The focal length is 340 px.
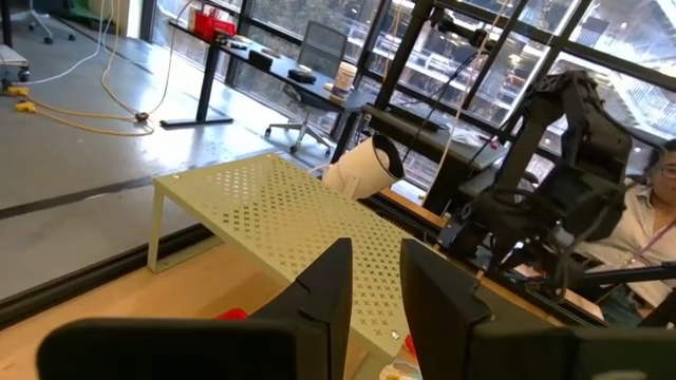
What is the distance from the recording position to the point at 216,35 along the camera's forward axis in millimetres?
2616

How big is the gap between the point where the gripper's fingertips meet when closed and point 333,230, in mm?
296

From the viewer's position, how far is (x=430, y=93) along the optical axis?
3358 mm

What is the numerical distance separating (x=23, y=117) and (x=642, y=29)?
4699 millimetres

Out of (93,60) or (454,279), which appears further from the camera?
(93,60)

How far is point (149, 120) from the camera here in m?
2.91

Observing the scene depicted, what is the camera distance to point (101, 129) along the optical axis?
2.53 metres

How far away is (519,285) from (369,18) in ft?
11.12

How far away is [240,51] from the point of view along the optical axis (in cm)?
254.1

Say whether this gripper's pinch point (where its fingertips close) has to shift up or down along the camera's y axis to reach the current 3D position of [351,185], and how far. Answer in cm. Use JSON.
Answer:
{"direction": "up", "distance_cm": 3.6}

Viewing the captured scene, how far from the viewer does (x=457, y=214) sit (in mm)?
882

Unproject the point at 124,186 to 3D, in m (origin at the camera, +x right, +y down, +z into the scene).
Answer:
(-1.326, -0.044, 2.072)

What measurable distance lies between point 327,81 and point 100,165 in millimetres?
1701

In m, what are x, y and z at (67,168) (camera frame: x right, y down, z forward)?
(-1.648, -0.151, 2.034)

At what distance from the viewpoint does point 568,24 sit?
2.98 m

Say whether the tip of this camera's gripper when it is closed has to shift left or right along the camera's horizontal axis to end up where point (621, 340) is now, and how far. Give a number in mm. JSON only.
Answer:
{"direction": "right", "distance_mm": 19}

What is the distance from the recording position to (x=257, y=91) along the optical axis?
4128 millimetres

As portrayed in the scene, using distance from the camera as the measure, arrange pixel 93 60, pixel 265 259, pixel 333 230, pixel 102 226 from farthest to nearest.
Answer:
pixel 93 60 → pixel 102 226 → pixel 333 230 → pixel 265 259

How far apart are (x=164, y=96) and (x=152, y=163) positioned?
4.495 feet

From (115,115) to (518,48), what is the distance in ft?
11.91

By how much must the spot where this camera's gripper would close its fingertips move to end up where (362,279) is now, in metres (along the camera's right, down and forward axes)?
(0.012, 0.068, 0.237)

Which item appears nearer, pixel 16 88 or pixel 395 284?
pixel 395 284

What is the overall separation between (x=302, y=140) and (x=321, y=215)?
3.33 m

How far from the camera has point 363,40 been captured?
3.57m

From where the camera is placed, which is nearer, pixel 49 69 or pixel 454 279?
pixel 454 279

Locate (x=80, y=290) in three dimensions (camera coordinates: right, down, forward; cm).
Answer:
(-29.1, 10.9, 37.8)

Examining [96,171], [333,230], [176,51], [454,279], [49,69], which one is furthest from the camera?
[176,51]
